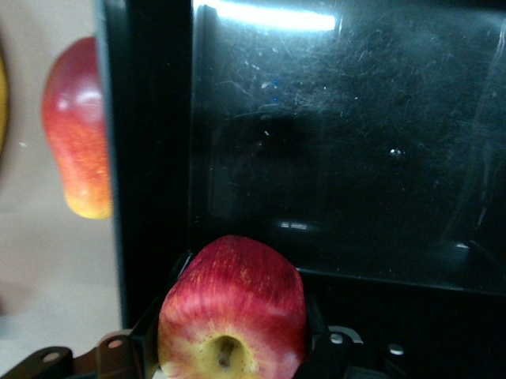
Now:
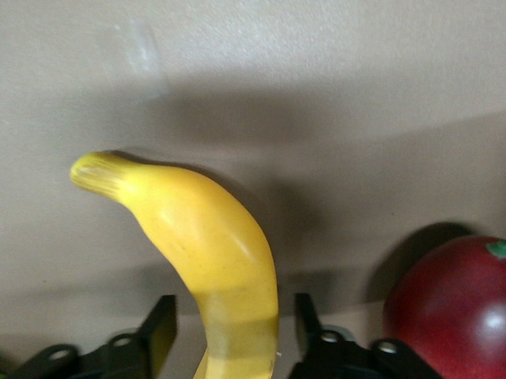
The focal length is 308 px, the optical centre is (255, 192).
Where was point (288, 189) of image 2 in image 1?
out of view
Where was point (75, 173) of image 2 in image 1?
out of view
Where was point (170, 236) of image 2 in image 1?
out of view
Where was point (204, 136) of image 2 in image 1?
out of view
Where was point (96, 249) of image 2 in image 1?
out of view
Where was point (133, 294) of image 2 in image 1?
out of view
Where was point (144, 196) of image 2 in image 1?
out of view
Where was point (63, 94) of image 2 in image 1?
out of view
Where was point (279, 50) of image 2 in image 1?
out of view
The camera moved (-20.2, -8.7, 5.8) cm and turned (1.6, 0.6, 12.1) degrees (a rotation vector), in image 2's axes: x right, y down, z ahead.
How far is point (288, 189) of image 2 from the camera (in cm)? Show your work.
Match in image 1: out of view, so can't triangulate
Estimated depth ≈ 14.1 cm
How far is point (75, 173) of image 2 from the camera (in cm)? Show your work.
Match in image 1: out of view, so can't triangulate
Estimated depth ≈ 12.3 cm
